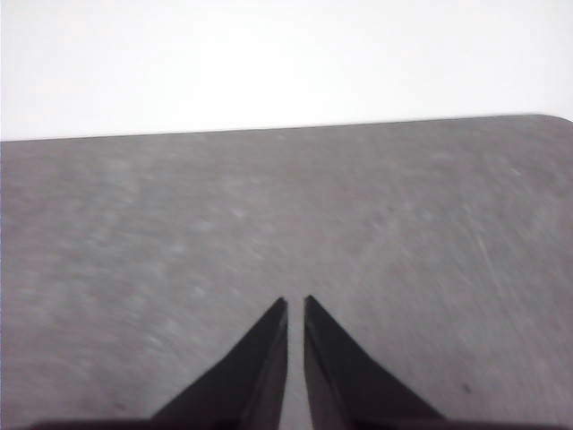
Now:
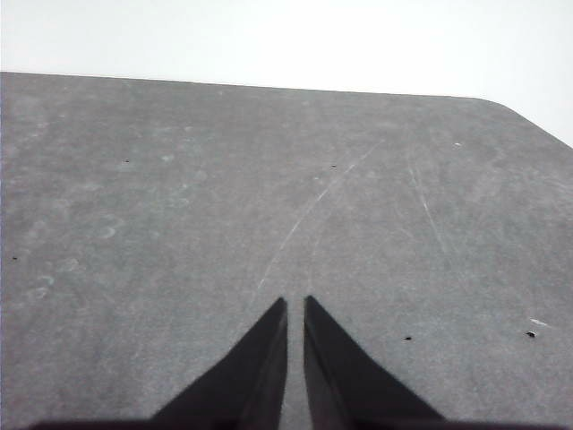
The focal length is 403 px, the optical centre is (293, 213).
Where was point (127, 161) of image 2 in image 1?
[206, 218]
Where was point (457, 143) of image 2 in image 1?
[515, 171]
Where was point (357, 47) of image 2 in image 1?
[408, 80]
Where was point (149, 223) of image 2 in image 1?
[229, 279]
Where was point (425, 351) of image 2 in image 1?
[481, 402]
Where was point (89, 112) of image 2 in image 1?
[170, 171]
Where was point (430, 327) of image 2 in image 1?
[486, 377]
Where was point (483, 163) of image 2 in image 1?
[543, 193]
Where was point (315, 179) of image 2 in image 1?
[372, 225]
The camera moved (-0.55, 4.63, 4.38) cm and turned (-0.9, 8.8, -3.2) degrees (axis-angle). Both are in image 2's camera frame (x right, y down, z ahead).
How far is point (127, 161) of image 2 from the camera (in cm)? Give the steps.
In image 1: (206, 218)
Lens distortion: small
Without the rotation = (206, 218) rotated by (0.9, -8.8, 3.2) degrees = (139, 205)
Shift in y = 205 - 161 = 44 px
Pixels from centre = 205 - 213 = -8 px
Depth = (focal length × move down - pixels from centre × move ahead) / shift = (403 × 4.63 - (-8) × 4.38) / 44 = (1865.89 - (-35.04)) / 44 = 1900.93 / 44 = 43.2 cm
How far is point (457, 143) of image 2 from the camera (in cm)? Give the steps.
In image 1: (515, 171)
Lens distortion: small
Without the rotation = (515, 171) rotated by (0.9, -8.8, 3.2) degrees = (442, 178)
Shift in y = 178 - 143 = 35 px
Pixels from centre = 178 - 213 = -35 px
Depth = (focal length × move down - pixels from centre × move ahead) / shift = (403 × 4.63 - (-35) × 4.38) / 35 = (1865.89 - (-153.3)) / 35 = 2019.19 / 35 = 57.7 cm
